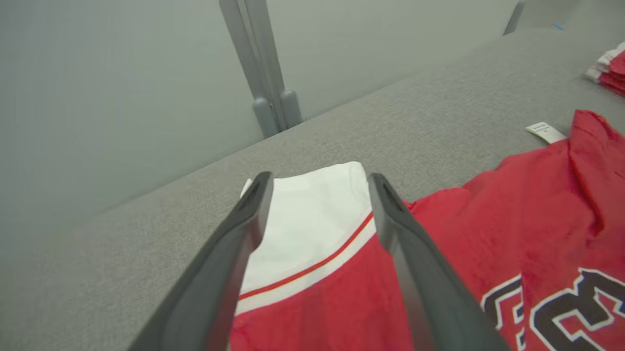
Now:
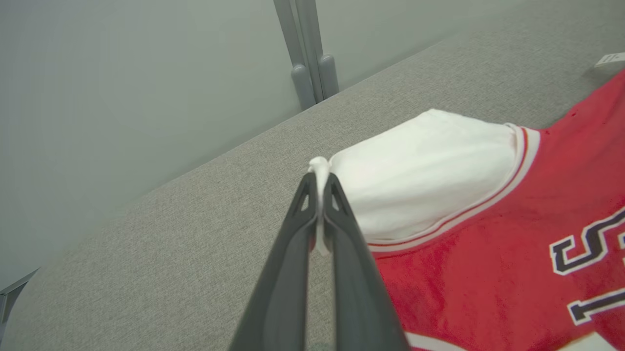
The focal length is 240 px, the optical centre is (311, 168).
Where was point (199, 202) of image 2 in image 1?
[110, 245]
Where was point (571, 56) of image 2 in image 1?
[500, 108]
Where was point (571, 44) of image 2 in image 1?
[503, 95]
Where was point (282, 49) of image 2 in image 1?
[243, 83]
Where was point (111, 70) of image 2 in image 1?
[57, 97]
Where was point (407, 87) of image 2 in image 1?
[342, 131]
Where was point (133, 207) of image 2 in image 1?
[48, 245]
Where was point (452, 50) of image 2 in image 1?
[391, 96]
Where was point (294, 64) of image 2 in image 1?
[255, 97]
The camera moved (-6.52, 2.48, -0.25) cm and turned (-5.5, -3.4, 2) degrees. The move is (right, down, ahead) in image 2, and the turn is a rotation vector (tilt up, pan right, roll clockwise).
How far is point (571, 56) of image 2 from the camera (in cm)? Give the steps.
Match in image 1: (500, 108)
Lens distortion: too large to triangulate
Depth by eye ≈ 26.8 cm
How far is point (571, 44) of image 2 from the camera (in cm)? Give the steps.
Match in image 1: (503, 95)
Lens distortion: too large to triangulate
Depth by eye ≈ 28.2 cm
